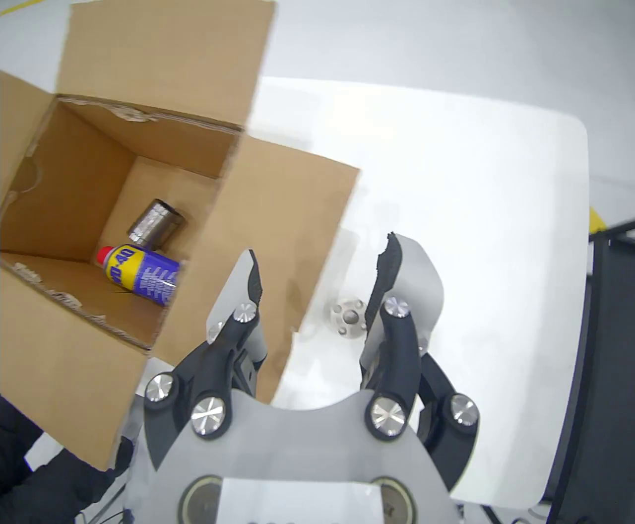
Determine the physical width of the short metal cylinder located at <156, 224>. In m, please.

0.05 m

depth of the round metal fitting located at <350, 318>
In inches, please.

13 in

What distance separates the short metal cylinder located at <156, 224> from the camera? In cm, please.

36 cm

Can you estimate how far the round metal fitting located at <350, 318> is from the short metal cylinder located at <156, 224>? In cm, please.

32 cm

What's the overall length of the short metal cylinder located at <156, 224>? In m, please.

0.08 m

